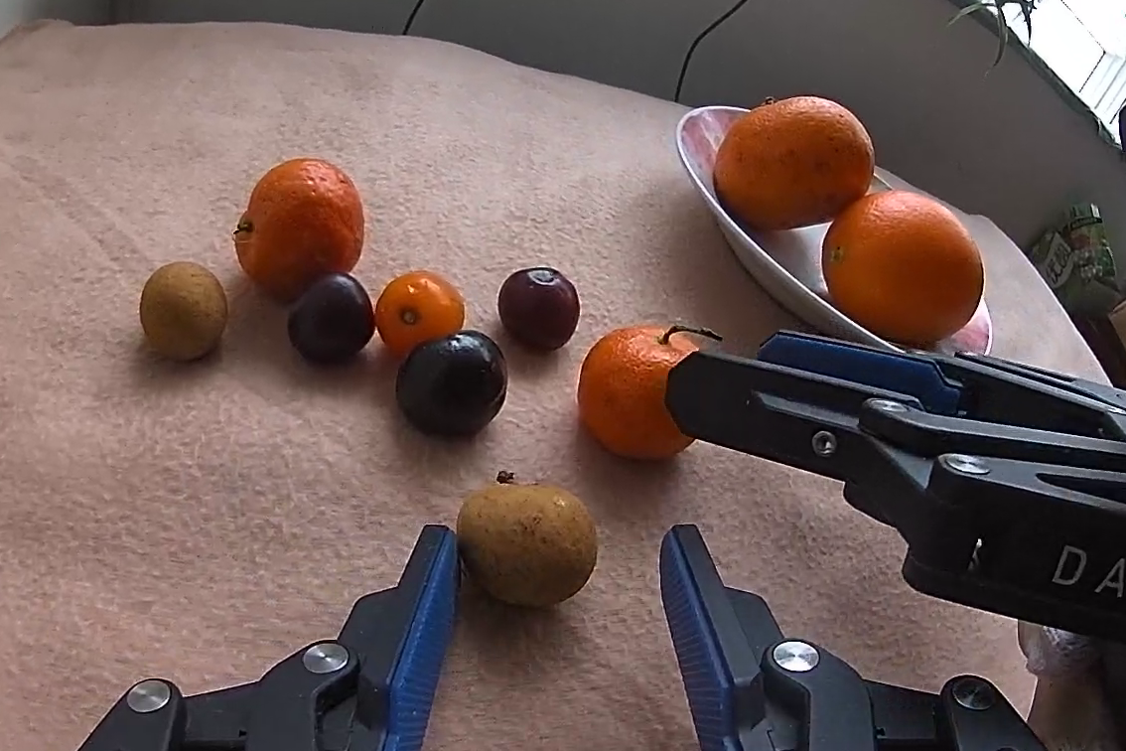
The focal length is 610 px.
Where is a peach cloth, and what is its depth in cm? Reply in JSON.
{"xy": [145, 515], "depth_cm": 11.1}
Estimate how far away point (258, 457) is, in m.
0.129
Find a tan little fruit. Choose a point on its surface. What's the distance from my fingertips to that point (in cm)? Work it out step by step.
Where the fingertips would meet: at (560, 543), depth ≈ 13.1 cm
Tan little fruit: at (525, 541), depth ≈ 11.6 cm
Forward = object depth - fingertip depth = 11.6 - 13.1 = -1.5 cm
Right of the fingertips ≈ -0.7 cm
Down from the fingertips ≈ -0.4 cm
Distance = √(forward² + right² + down²) = √((-1.5)² + (-0.7)² + (-0.4)²) = 1.7 cm
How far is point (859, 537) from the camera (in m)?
0.169
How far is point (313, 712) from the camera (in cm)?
6.5
